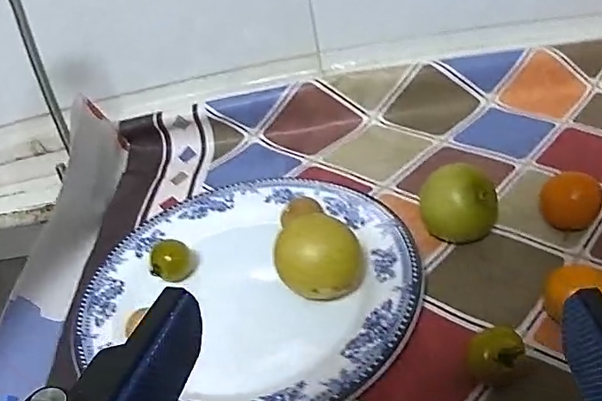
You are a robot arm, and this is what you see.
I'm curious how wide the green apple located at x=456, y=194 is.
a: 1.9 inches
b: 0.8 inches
a
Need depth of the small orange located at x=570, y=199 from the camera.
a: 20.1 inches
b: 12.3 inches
b
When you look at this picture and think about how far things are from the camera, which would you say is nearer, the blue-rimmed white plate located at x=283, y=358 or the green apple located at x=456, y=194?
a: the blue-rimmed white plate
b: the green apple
a
